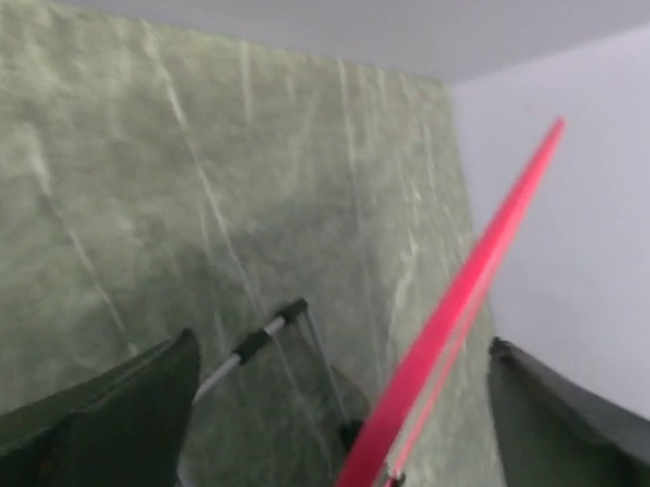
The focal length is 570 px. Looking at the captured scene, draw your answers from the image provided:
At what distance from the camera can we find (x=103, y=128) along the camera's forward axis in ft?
0.967

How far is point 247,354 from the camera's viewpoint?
0.355 metres

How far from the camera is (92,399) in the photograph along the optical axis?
0.321ft

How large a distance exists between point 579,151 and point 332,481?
0.614 metres

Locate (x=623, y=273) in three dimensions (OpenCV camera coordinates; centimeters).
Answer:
(43.5, 4.3, 79.8)

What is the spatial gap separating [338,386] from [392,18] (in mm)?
297

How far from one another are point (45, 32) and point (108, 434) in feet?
0.780

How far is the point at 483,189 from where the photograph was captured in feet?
2.875

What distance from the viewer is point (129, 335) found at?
28.4 cm

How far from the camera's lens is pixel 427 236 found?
2.159ft

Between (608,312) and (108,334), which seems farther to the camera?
(608,312)

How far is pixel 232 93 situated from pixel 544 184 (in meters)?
0.586

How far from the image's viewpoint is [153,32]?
1.111 ft

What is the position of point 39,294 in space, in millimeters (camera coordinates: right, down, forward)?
(-122, 22, 249)

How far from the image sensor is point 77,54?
0.952ft

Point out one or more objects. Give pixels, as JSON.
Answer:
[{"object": "wire stand leg", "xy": [250, 351]}]

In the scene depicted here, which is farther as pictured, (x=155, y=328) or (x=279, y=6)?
(x=279, y=6)

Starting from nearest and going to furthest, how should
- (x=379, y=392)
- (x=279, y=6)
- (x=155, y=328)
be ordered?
(x=155, y=328) → (x=279, y=6) → (x=379, y=392)
